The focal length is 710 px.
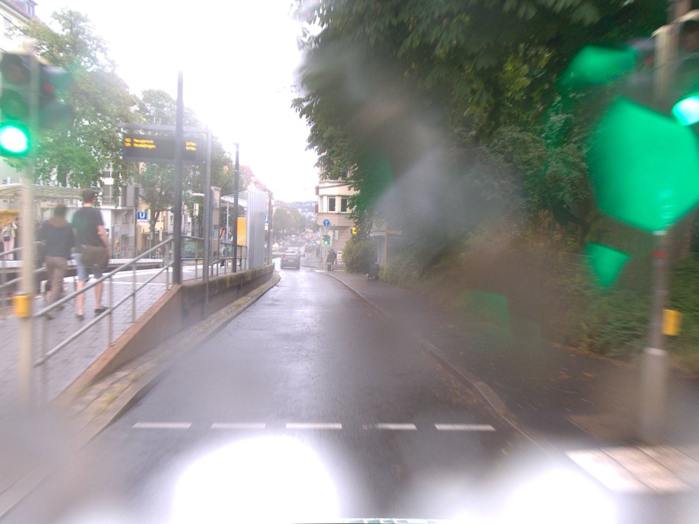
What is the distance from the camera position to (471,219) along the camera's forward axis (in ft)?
73.0

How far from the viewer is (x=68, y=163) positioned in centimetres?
5088

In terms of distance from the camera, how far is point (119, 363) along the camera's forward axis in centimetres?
849

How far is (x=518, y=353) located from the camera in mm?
10422

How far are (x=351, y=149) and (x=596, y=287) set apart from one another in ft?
36.9

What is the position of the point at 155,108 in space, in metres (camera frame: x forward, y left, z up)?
(74.58, 20.52, 15.53)

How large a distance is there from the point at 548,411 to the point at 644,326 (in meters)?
2.94

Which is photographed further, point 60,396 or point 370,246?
point 370,246

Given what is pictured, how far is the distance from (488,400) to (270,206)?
35.5 meters

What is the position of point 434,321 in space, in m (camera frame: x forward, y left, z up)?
(15.95, -1.93, -1.27)

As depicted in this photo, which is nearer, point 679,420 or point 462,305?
point 679,420

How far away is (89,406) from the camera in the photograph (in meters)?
6.75

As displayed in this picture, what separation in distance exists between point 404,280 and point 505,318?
16.7 meters

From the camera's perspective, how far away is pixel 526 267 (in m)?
17.0

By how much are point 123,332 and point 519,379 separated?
5184 millimetres

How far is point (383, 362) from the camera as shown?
10228mm

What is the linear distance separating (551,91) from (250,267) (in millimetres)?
19210

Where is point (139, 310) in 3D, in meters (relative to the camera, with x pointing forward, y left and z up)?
(10.55, 3.15, -0.69)

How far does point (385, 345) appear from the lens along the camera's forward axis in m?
12.4

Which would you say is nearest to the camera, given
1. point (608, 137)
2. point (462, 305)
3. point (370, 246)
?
point (462, 305)

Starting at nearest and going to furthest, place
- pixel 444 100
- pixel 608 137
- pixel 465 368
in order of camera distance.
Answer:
pixel 465 368, pixel 444 100, pixel 608 137

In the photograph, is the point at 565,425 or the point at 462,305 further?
the point at 462,305

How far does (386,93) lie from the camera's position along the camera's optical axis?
1200 centimetres
